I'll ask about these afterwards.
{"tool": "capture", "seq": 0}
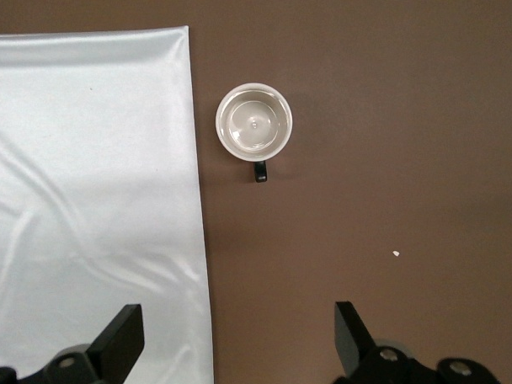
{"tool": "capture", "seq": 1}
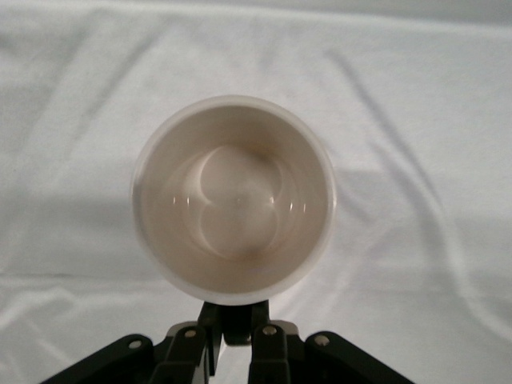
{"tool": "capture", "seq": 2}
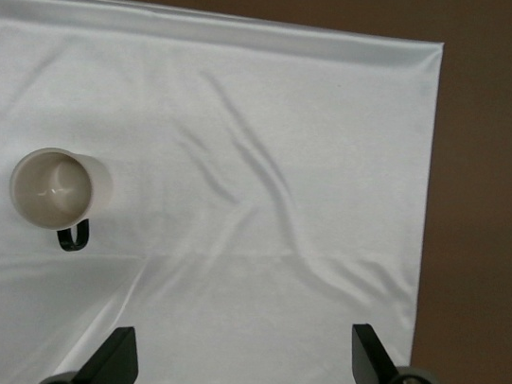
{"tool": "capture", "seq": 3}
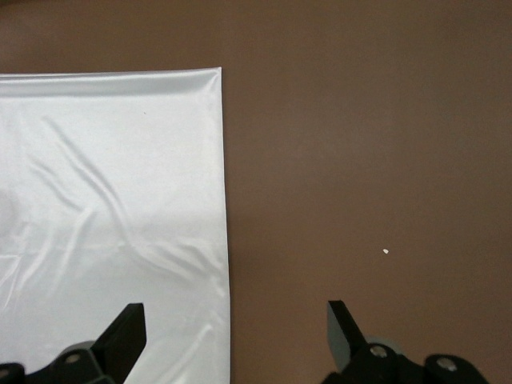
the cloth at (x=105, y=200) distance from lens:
0.588 m
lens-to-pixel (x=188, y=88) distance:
0.572 m
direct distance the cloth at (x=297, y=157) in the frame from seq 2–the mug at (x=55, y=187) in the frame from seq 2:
0.335 m
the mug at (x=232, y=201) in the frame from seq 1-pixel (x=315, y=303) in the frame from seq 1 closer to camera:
the mug at (x=232, y=201) in the frame from seq 1
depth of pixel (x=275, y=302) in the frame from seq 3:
0.594 m
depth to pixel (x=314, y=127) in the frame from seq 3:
0.573 m
